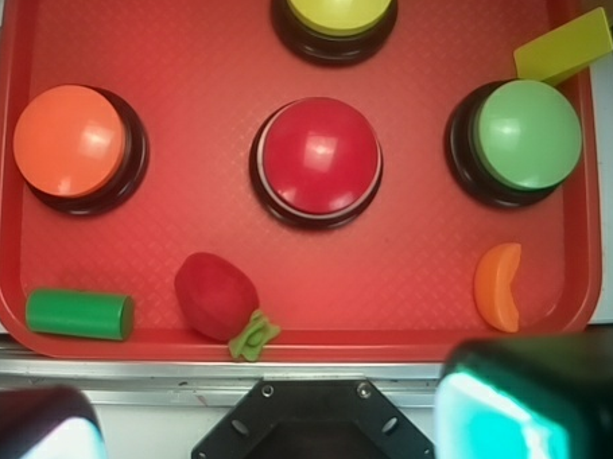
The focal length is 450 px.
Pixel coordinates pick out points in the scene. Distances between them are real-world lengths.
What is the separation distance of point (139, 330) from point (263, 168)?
0.131 meters

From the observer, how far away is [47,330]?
0.824 ft

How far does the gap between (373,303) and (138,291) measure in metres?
0.155

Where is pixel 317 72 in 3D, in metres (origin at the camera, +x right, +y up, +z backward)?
(0.008, 0.109, -0.313)

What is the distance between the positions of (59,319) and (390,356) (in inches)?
8.01

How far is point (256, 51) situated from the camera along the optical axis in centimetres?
31.2

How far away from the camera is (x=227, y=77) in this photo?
1.009ft

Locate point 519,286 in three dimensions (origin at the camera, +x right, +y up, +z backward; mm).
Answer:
(144, -38, -303)

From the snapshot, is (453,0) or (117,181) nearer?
(117,181)

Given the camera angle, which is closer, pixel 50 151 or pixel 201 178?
pixel 50 151

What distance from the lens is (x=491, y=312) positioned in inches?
11.47

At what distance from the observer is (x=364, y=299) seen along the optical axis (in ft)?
0.966

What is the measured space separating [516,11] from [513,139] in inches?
4.63

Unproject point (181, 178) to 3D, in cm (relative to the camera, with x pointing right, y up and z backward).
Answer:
(-8.4, 3.5, -29.5)

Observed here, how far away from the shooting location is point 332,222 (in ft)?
0.950

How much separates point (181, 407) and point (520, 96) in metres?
0.293

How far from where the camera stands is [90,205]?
268 mm

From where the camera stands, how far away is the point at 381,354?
0.281m

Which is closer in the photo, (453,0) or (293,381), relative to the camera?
(293,381)

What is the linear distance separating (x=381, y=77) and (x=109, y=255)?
0.222 m

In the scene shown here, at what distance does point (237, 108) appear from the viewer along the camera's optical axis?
30.5 centimetres
